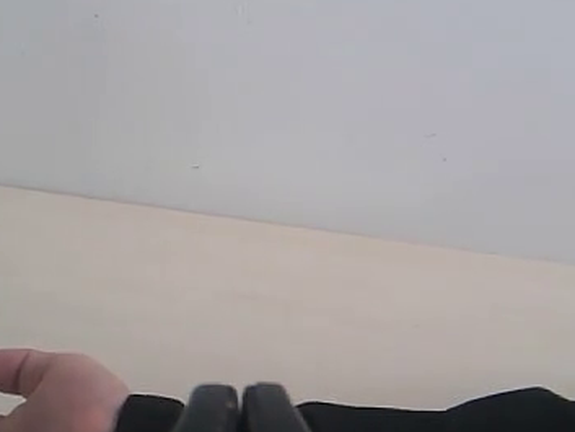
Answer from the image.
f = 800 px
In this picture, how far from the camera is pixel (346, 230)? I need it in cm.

72.3 cm, roughly.

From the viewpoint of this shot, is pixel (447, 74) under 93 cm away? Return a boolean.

true

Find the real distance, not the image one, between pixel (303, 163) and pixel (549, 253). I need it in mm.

Approximately 229 mm.

